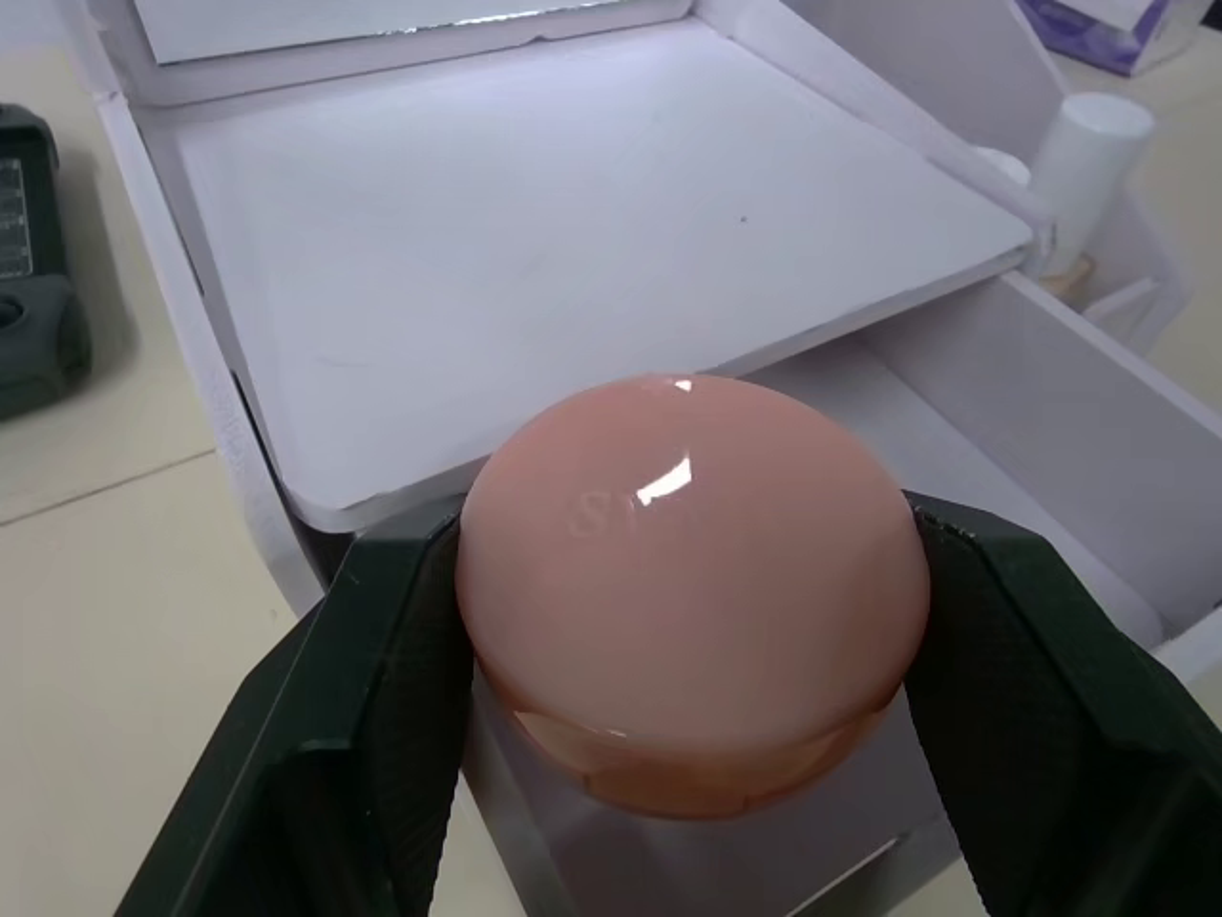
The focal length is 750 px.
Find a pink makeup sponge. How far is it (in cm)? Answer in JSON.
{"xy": [694, 581], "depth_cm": 8.3}
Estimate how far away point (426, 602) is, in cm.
7.9
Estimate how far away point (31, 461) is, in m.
0.262
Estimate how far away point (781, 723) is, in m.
0.074
